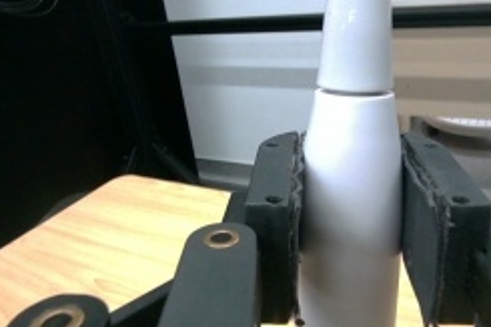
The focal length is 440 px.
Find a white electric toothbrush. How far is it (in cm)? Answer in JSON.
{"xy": [353, 167], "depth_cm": 9.1}
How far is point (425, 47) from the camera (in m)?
1.288
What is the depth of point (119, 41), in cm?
134.0
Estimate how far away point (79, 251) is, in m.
0.478
